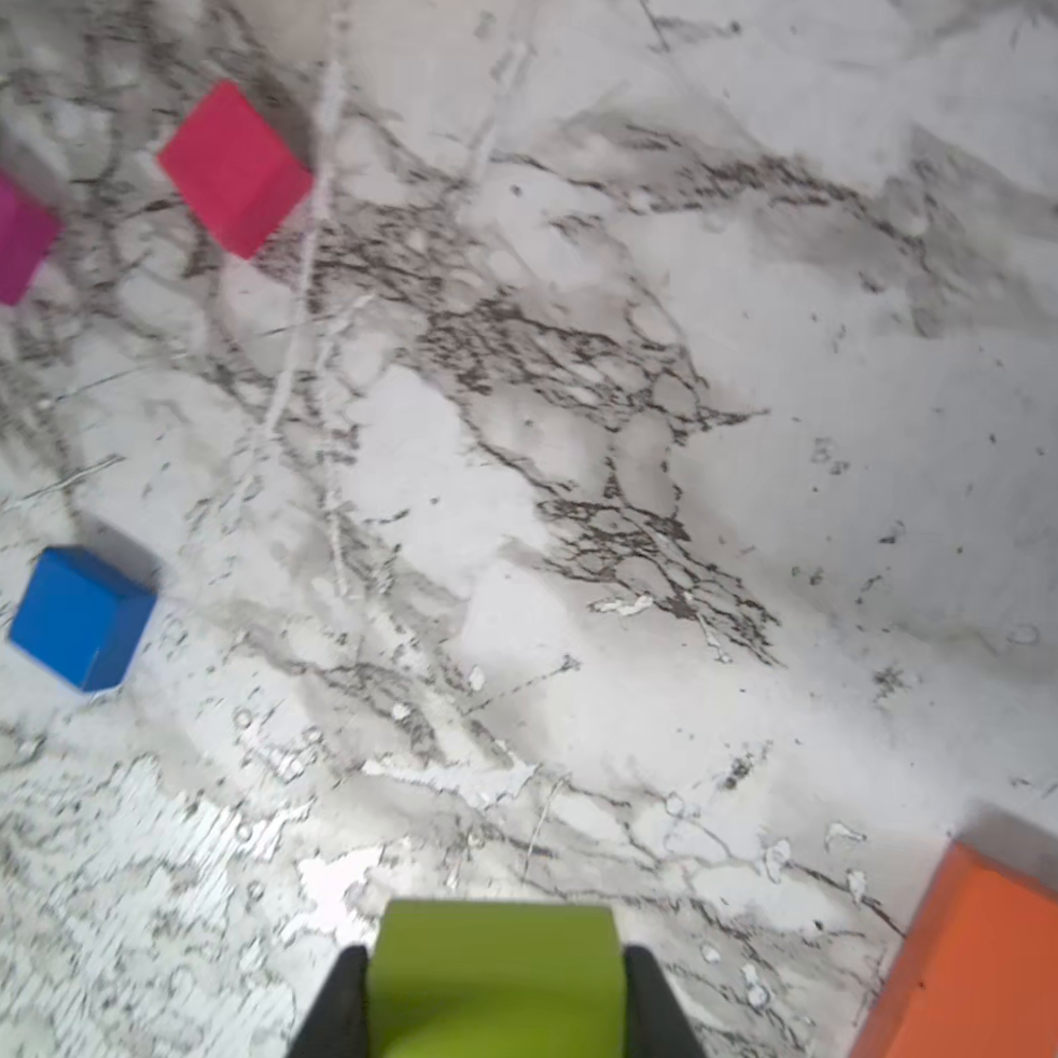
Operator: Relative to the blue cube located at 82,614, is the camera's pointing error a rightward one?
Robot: yes
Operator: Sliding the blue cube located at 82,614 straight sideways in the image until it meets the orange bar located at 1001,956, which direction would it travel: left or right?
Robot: right
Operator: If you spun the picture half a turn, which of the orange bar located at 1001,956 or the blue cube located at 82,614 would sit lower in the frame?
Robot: the blue cube
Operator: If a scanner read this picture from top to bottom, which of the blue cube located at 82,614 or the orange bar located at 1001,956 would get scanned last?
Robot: the orange bar
